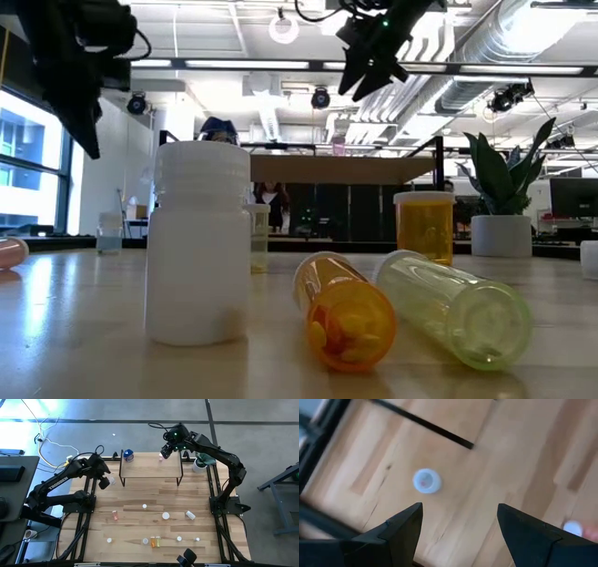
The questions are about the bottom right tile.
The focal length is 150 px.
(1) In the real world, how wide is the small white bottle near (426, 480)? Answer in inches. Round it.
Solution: Best guess: 2 inches.
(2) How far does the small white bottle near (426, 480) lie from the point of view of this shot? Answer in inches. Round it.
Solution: 10 inches or so.
